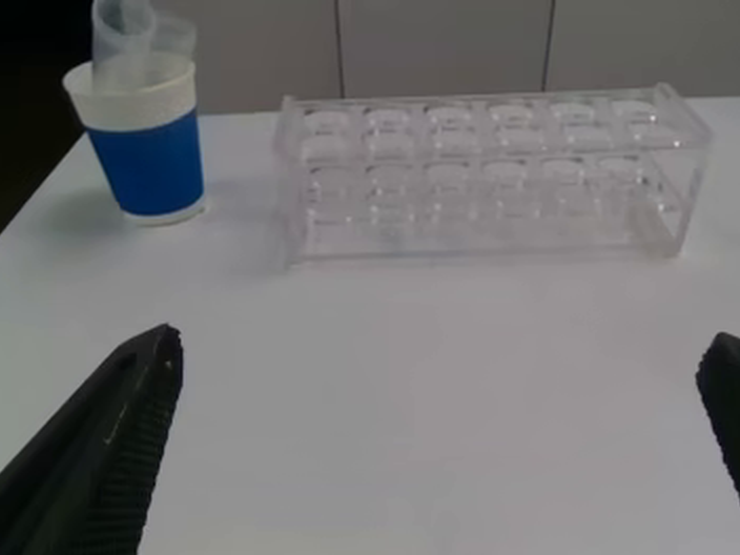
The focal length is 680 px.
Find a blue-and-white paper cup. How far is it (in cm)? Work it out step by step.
Location: (139, 122)
Endpoints: (94, 146), (199, 138)
Span in pixels = √((199 − 94)² + (146 − 138)²) = 105 px
Physical span ≈ 6.4 cm
Distance from the camera = focal length × physical span / span in pixels = 680 × 6.4 / 105 = 41.4 cm
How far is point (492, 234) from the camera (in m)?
0.409
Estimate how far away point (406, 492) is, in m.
0.281
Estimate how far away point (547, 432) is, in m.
0.303
